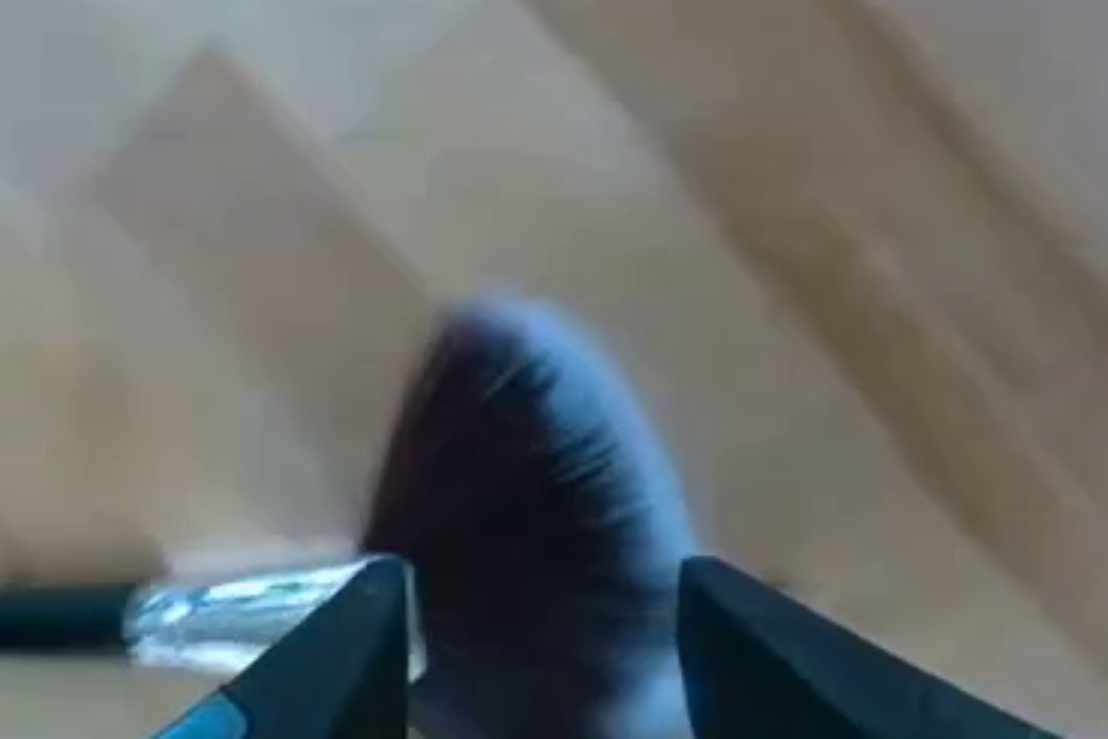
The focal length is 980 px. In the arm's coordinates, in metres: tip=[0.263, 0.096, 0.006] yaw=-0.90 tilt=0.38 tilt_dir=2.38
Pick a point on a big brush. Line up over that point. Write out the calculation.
Big brush: pixel (535, 602)
Spot straight below the gripper: (590, 561)
Gap right in the image ≈ -0.006 m
Gap up in the image ≈ -0.006 m
Image right, in the arm's axes = (cos(yaw), sin(yaw)) = (cos(-0.90), sin(-0.90)) = (0.622, -0.783)
Image up, in the arm's axes = (-sin(yaw), cos(yaw)) = (0.783, 0.622)
Move = gap right * image right + gap up * image up = -0.006 * (0.622, -0.783) + (-0.006) * (0.783, 0.622) = (-0.008, 0.001) m
Target = tip + move = (0.263, 0.096) + (-0.008, 0.001) = (0.255, 0.097) m
Length of the move = sqrt((-0.008)^2 + 0.001^2) = 0.008 m
Lined up already (within 0.02 m)? 0.008 < 0.02, so yes
